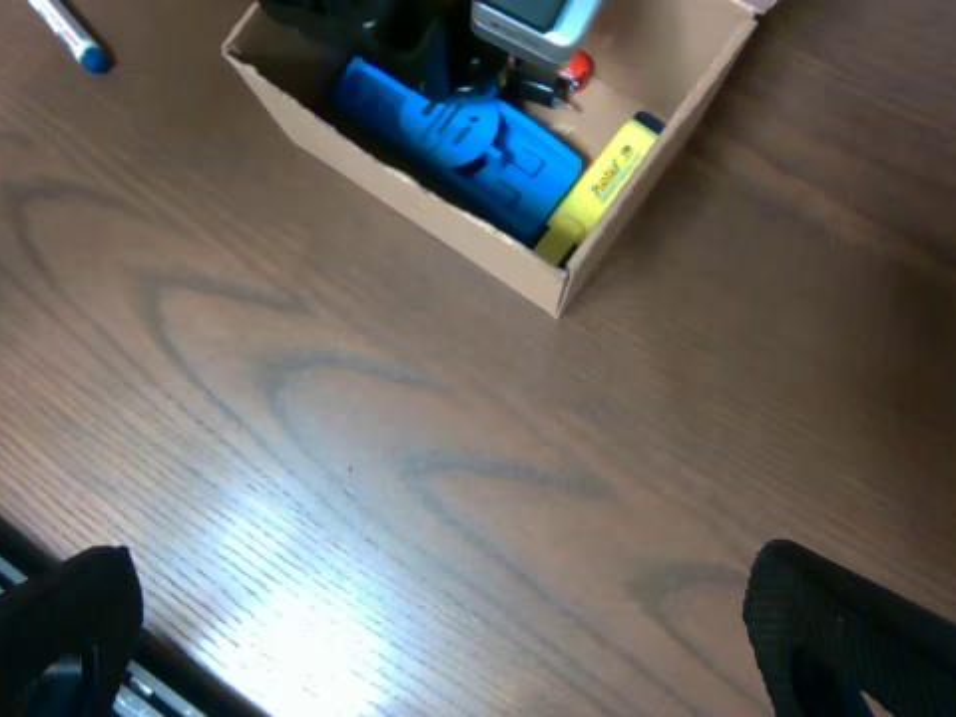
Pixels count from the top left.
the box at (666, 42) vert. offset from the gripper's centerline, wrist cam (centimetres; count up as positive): 8
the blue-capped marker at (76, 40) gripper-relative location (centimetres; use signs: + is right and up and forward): -23, 8, 37
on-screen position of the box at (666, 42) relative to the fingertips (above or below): above
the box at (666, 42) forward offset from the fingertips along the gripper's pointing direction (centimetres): 28
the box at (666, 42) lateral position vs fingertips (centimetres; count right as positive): 11
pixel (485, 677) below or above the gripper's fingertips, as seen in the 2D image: below
